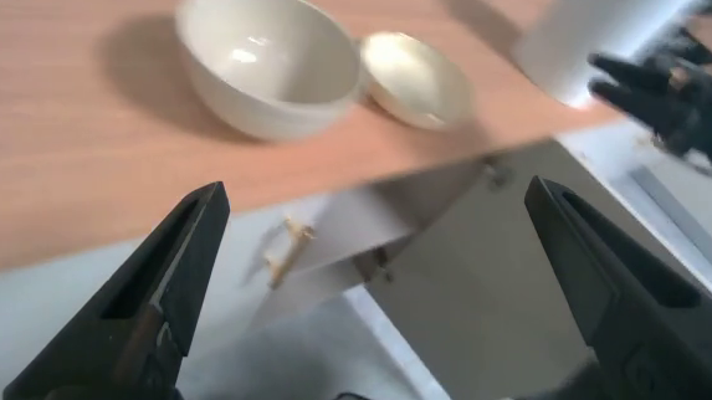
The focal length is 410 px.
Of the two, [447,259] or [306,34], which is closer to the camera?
[306,34]

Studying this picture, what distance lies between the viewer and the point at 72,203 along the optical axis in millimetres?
219

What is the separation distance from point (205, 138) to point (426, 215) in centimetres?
62.3

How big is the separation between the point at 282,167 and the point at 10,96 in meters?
0.171

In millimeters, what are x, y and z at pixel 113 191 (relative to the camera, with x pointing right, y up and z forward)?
(-142, 5, 233)

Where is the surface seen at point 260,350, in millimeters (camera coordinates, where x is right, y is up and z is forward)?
(-235, -370, 977)

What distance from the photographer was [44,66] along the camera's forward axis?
0.869ft

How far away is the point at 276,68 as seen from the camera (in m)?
0.358

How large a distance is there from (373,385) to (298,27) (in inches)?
37.84

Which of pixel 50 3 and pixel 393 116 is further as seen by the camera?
pixel 393 116

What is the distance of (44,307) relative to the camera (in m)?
0.244

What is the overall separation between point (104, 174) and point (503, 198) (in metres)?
0.618

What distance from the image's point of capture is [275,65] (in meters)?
0.358

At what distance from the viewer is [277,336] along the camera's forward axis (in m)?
1.015

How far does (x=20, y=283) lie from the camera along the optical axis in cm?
20.3

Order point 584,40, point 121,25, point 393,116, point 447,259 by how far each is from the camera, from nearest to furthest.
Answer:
point 121,25
point 393,116
point 584,40
point 447,259

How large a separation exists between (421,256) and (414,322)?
196 millimetres

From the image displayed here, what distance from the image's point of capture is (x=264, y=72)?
35.4 cm

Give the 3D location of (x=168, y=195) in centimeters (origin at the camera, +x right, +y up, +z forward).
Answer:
(-11.5, 0.3, 24.7)

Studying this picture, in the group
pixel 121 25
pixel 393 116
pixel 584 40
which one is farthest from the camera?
pixel 584 40

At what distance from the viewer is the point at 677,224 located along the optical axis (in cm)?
237.3

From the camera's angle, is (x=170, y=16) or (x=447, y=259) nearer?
(x=170, y=16)

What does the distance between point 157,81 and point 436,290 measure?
28.70 inches
